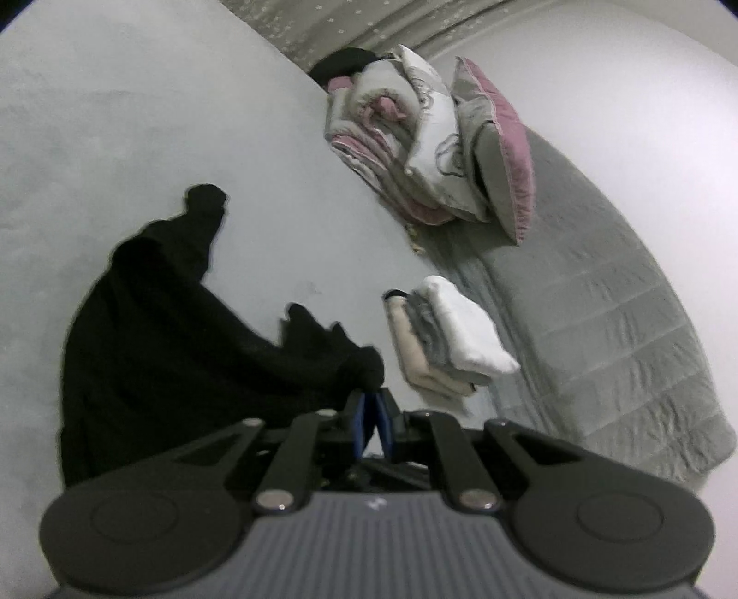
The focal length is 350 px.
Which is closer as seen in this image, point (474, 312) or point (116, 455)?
point (116, 455)

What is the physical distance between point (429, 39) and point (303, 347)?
2524 mm

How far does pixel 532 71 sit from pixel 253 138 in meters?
1.87

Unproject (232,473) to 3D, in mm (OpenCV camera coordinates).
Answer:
(-34, 36, 68)

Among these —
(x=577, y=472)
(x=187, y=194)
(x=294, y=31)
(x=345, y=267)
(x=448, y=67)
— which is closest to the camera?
(x=577, y=472)

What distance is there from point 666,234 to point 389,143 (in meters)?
1.00

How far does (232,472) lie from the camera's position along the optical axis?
0.07m

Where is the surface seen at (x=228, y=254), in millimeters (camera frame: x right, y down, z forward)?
(-158, -64, 329)

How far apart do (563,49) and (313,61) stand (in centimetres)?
164.4

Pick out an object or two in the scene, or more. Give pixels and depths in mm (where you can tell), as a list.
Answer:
- grey quilted cover [599, 332]: 797 mm
- pale grey bed [91, 138]
- patterned grey curtain [323, 23]: 1600 mm

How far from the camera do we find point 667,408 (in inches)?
24.97

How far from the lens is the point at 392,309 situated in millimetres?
595

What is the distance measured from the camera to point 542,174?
1.10 metres

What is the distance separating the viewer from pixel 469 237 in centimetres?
107.7

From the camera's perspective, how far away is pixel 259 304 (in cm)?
33.8

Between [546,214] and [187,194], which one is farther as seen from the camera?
[546,214]

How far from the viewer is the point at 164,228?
9.09 inches

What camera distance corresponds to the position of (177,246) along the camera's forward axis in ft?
0.76
